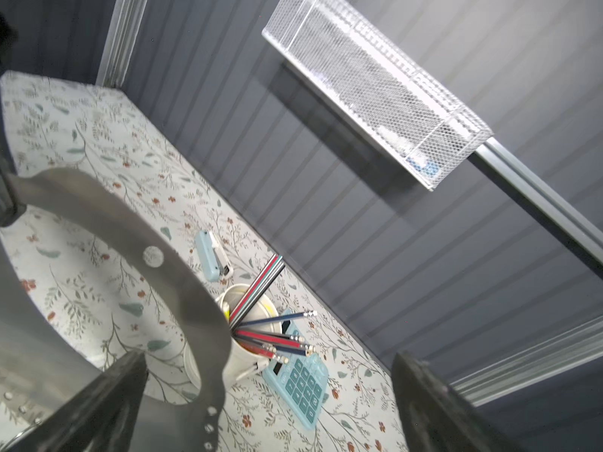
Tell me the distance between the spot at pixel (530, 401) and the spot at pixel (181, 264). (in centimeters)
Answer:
71.1 cm or so.
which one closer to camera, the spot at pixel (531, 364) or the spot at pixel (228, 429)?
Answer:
The spot at pixel (228, 429), it seems.
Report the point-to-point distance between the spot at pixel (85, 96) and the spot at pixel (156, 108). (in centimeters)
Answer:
Straight line: 17.5 cm.
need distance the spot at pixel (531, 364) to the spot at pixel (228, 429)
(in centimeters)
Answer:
Just about 59.2 cm.
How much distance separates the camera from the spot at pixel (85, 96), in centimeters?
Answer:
It's 55.5 cm away.
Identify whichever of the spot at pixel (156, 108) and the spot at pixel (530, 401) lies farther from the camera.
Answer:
The spot at pixel (156, 108) is the more distant one.
